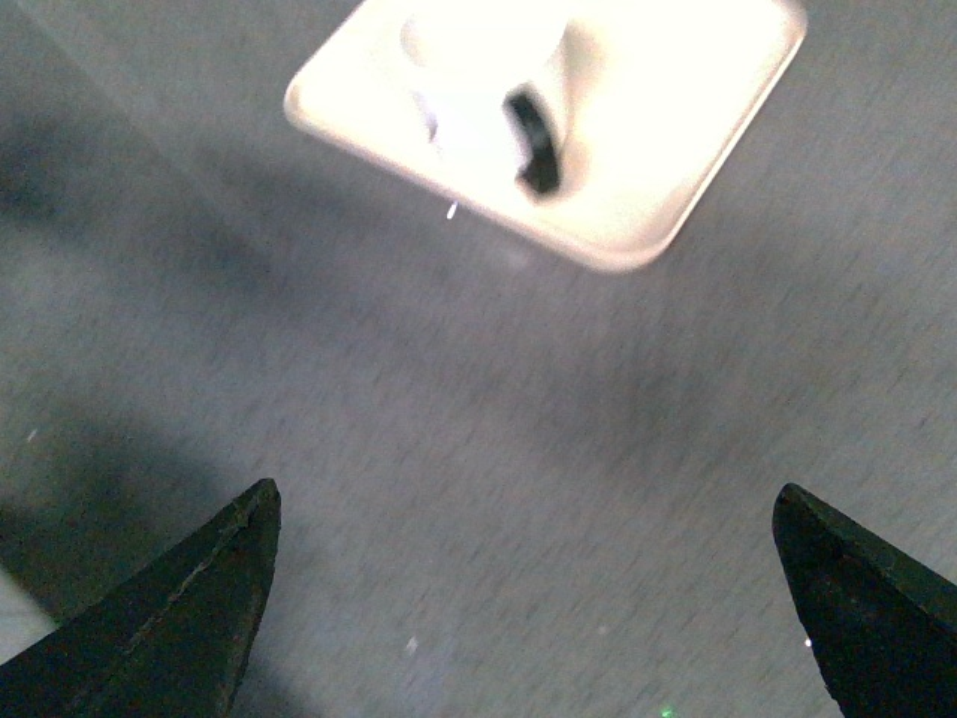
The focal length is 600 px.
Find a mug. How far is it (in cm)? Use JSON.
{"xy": [513, 103], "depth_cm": 30.2}
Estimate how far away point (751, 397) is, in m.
0.294
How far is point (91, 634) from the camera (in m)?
0.065
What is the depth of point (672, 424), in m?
0.298
